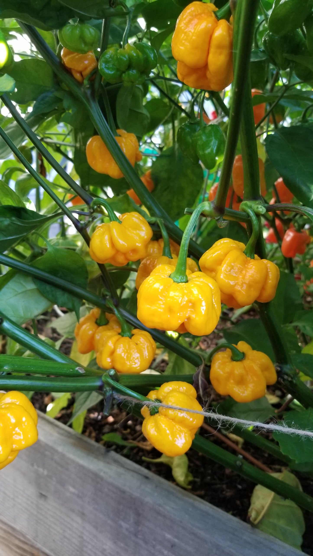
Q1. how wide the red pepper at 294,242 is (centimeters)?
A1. I'd say 3.4 centimeters.

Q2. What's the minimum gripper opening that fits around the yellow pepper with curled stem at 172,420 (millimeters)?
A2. My estimate is 38 millimeters.

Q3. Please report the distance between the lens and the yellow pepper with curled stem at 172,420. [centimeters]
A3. Roughly 35.3 centimeters from the viewpoint.

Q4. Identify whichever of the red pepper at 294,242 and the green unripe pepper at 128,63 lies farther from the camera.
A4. Probably the red pepper.

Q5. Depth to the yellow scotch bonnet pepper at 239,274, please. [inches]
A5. About 13.3 inches.

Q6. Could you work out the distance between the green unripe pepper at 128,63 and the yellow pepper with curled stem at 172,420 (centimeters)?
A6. About 23.6 centimeters apart.

